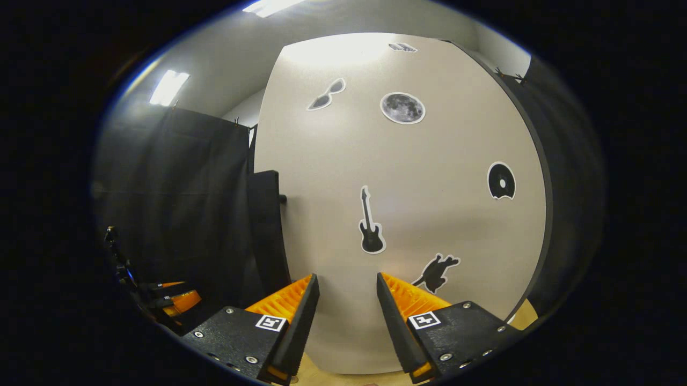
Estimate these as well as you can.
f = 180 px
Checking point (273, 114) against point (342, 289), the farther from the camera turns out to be point (273, 114).
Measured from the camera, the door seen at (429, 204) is 5.0 in away.
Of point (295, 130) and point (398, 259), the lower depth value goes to point (398, 259).
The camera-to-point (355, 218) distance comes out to 5.6 in.
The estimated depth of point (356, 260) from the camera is 5.5 in.
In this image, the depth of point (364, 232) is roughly 5.5 in.
